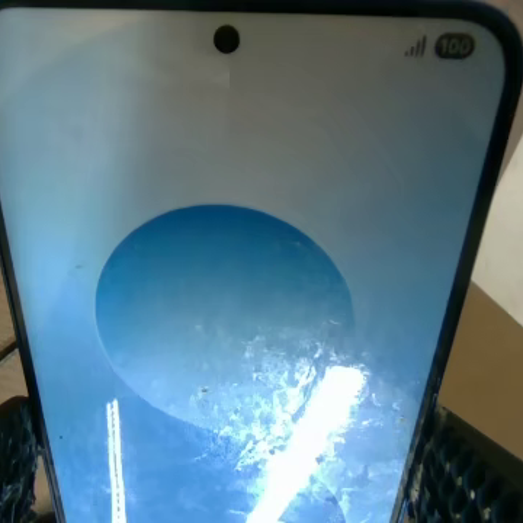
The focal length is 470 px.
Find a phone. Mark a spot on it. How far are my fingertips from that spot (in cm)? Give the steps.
Where the fingertips would meet: pixel (229, 428), depth ≈ 9.5 cm
Phone: pixel (240, 150), depth ≈ 6.4 cm
Forward = object depth − fingertip depth = 6.4 − 9.5 = -3.1 cm
Right of the fingertips ≈ 0.2 cm
Down from the fingertips ≈ -4.9 cm
Total distance = √(forward² + right² + down²) = √((-3.1)² + 0.2² + (-4.9)²) = 5.8 cm
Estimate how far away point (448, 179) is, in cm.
6.4
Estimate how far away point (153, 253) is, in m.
0.071
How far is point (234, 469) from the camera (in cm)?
9.0
